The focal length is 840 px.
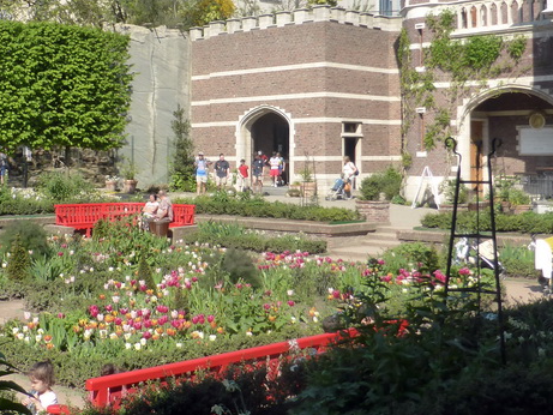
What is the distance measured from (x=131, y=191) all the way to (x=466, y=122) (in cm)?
1104

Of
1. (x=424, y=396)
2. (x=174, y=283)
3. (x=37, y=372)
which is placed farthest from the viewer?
(x=174, y=283)

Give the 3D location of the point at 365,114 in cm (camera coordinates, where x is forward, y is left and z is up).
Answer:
(2985, -313, 332)

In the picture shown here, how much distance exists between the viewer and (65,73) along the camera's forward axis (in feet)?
85.9

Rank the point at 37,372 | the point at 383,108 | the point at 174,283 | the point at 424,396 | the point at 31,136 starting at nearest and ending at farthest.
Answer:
1. the point at 424,396
2. the point at 37,372
3. the point at 174,283
4. the point at 31,136
5. the point at 383,108

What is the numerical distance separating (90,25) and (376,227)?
18.4 m

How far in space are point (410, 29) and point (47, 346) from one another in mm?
22771

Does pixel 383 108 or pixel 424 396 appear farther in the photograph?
pixel 383 108

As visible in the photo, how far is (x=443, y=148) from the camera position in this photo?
92.2 ft

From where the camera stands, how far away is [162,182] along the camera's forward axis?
109ft

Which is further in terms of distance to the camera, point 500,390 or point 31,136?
point 31,136

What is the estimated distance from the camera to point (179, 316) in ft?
29.8

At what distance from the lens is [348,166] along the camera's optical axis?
28.2 metres

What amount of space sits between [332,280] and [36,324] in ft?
13.8

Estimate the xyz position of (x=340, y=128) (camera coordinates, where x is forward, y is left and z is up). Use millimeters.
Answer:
(29100, -2181, 2738)

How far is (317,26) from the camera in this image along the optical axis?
1131 inches

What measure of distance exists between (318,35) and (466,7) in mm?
4994

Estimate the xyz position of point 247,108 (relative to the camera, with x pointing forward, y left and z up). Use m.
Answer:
(31.45, 1.09, 3.74)

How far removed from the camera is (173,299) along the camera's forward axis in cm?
976

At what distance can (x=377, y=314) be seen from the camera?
5929mm

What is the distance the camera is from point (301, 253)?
1384cm

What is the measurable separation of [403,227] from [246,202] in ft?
12.5

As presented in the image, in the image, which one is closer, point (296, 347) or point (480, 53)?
point (296, 347)
